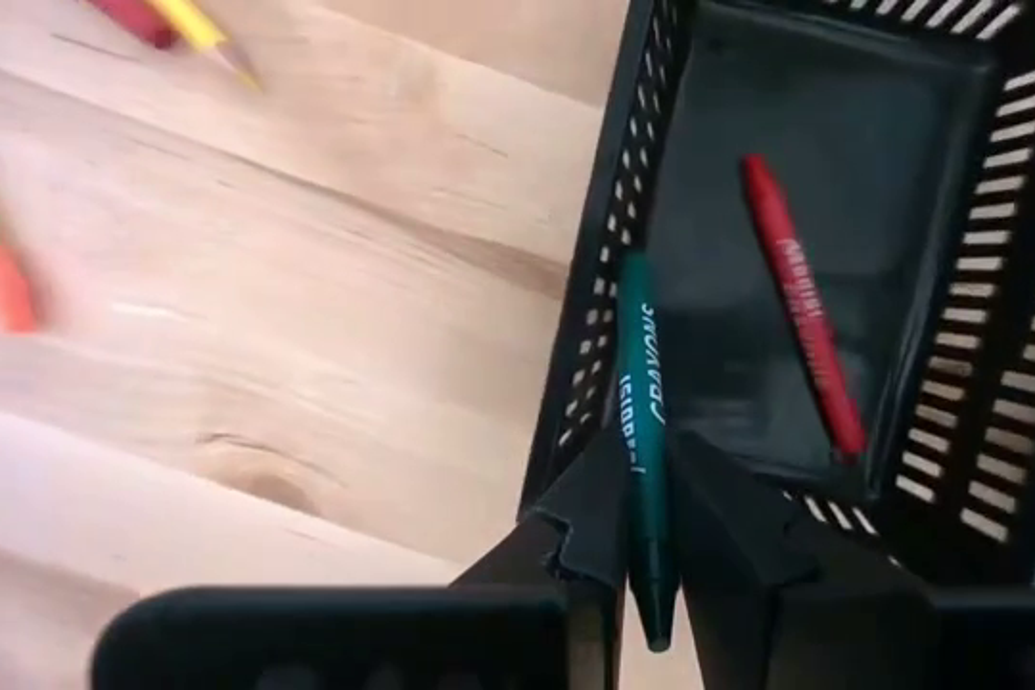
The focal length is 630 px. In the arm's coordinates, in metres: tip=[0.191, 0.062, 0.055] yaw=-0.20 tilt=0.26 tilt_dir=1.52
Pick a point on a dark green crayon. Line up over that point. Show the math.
Dark green crayon: pixel (639, 441)
Where the gripper would land: (642, 389)
Offset right in the picture ≈ -0.003 m
Offset up in the picture ≈ 0.005 m (measured parallel to the ground, though from here the point appears below the landing spot)
Picture right, in the arm's axes = (cos(yaw), sin(yaw)) = (cos(-0.20), sin(-0.20)) = (0.980, -0.199)
Picture up, in the arm's axes = (-sin(yaw), cos(yaw)) = (0.199, 0.980)
Move = offset right × picture right + offset up × picture up = -0.003 × (0.980, -0.199) + 0.005 × (0.199, 0.980) = (-0.002, 0.005) m
Target = tip + move = (0.191, 0.062) + (-0.002, 0.005) = (0.189, 0.067) m
Length of the move = √((-0.002)² + 0.005²) = 0.005 m
Lined up to begin with (within 0.02 m)? 0.005 < 0.02, so yes
